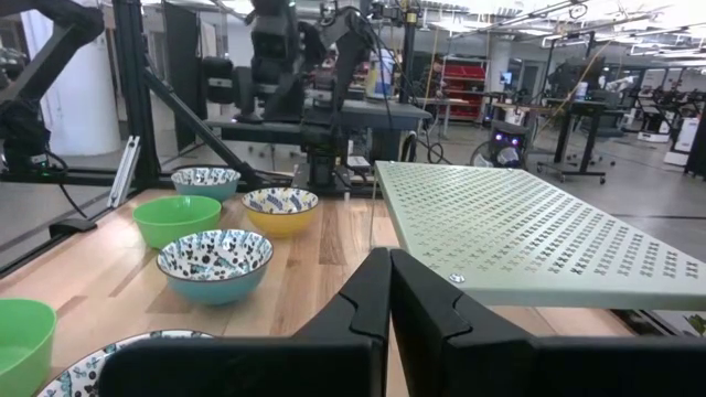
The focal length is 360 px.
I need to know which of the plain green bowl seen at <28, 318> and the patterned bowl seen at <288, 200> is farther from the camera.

patterned bowl

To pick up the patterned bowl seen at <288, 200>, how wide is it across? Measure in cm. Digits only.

10.2

